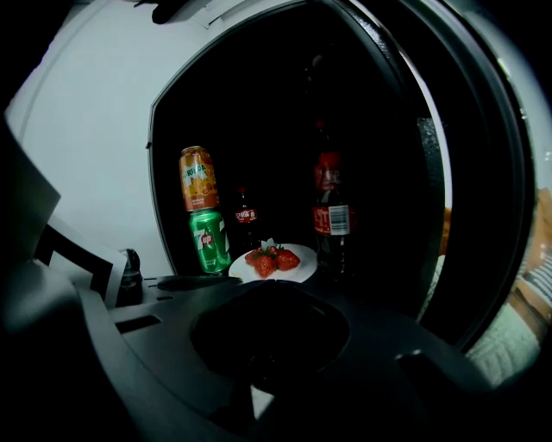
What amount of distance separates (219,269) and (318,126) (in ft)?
1.010

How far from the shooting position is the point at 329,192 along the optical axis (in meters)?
0.144

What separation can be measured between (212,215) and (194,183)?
0.203 ft

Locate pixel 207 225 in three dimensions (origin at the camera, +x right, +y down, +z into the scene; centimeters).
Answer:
(-11.7, 1.2, 20.5)

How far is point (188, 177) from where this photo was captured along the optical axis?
18.8 cm

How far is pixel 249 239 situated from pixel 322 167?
27.2cm

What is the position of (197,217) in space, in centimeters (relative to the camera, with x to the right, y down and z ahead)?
(-13.3, -0.3, 20.1)

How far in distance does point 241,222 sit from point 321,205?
24.7cm

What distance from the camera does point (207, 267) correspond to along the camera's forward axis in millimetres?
212

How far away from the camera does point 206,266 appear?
212 millimetres

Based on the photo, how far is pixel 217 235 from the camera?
0.711ft

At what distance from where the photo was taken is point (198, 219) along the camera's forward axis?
0.659 feet

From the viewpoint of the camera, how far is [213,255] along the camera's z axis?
0.211 metres

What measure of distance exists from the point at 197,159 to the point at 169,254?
0.573 feet

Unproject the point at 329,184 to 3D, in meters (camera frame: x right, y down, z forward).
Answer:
(0.063, -0.041, 0.147)

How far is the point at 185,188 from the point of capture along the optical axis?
0.192 meters

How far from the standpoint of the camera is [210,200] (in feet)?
0.684
